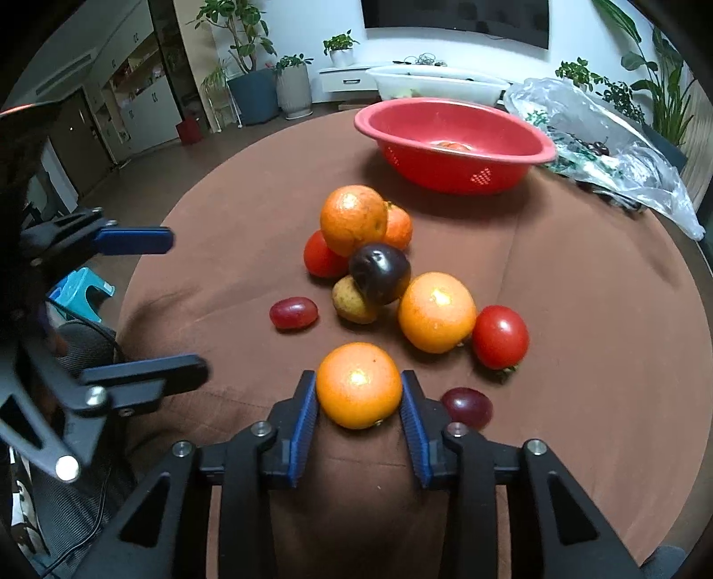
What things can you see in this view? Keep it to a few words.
Fruit, tomatoes, red colander, plastic bag, potted plants, television
Along the viewing direction, how far away is the purple grape at [467, 408]? No need to be exact. Reply in plain English.
Roughly 104 millimetres from the viewpoint.
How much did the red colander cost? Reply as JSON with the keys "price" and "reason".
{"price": null, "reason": "The photo doesn't show what the colander cost."}
What distance separates the spot at [212, 189] from the camera? No need to be exact. Reply in plain English.
Maybe 282 millimetres.
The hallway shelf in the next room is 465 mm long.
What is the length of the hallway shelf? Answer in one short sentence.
The hallway shelf is 465 mm long.
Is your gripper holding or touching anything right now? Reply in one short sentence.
The gripper has a round orange fruit between its two jaws.
